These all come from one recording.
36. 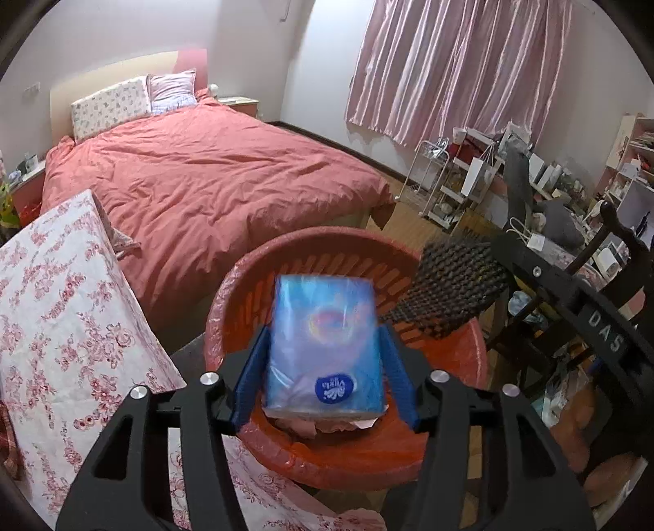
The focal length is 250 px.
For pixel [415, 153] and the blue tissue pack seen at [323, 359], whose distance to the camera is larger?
Pixel [415, 153].
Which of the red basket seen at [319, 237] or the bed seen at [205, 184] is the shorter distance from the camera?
The red basket.
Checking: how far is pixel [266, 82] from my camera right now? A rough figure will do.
2.3 meters.
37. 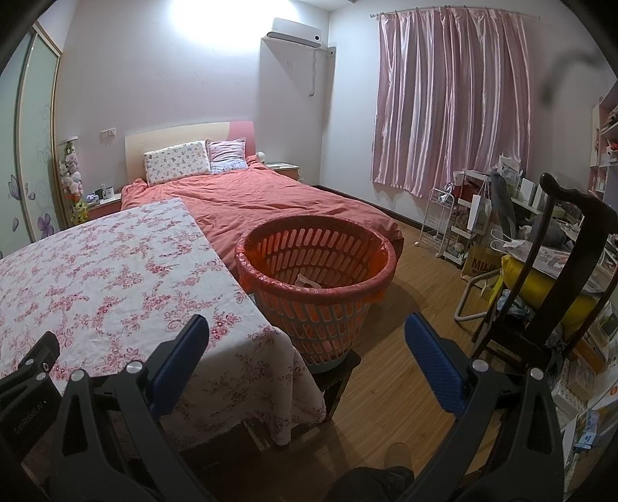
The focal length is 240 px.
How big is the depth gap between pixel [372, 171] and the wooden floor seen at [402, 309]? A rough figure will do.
1.3 meters.
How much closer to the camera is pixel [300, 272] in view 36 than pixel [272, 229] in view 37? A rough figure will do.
0.2 meters.
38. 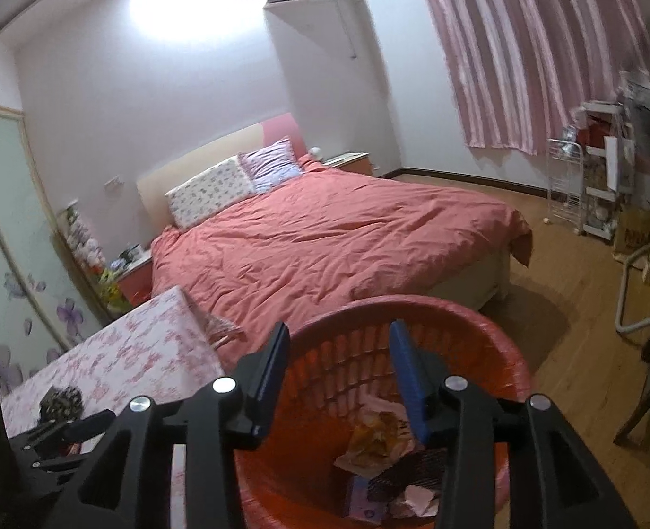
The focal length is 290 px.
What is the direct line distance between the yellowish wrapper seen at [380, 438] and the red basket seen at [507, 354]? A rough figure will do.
0.2 meters.
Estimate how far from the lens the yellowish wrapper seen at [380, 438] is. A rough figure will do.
0.3 meters.
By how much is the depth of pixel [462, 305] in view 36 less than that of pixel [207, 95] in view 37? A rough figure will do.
1.9 meters.
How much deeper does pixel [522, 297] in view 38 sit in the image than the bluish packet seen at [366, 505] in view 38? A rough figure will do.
0.8 meters.
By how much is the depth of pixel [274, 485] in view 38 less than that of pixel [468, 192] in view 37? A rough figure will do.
1.3 meters.
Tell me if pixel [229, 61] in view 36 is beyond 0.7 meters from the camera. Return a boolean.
True
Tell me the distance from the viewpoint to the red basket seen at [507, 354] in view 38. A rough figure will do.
0.2 meters.
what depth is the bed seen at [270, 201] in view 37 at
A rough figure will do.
1.4 meters.
